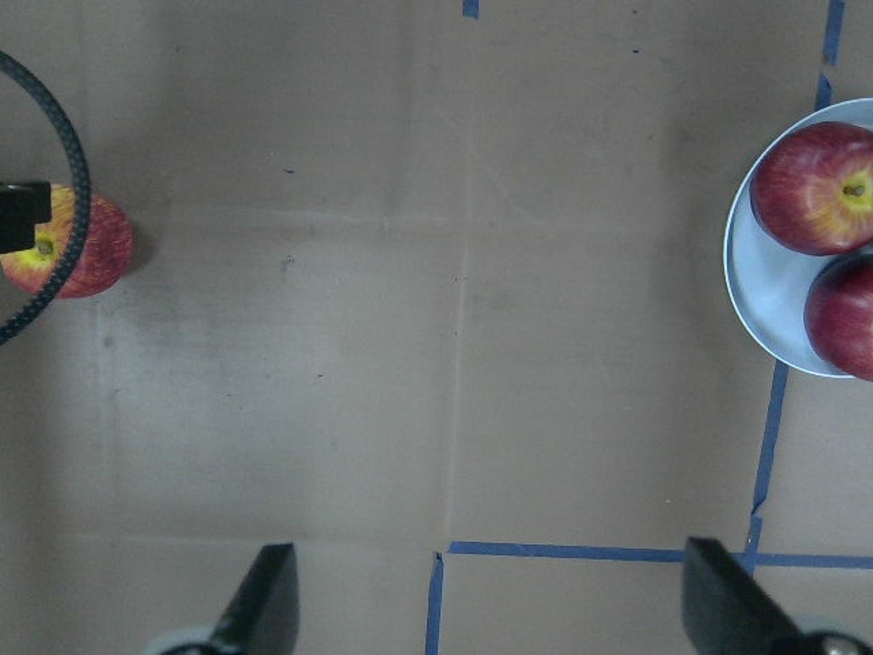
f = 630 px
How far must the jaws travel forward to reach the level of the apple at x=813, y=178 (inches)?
8.4 in.

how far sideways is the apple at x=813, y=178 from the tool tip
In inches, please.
Right: 7.8 in.

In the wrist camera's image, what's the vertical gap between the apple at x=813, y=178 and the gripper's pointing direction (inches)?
Up: 4.8 in.

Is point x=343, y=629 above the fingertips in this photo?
No.

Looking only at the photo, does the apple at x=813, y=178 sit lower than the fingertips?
No.

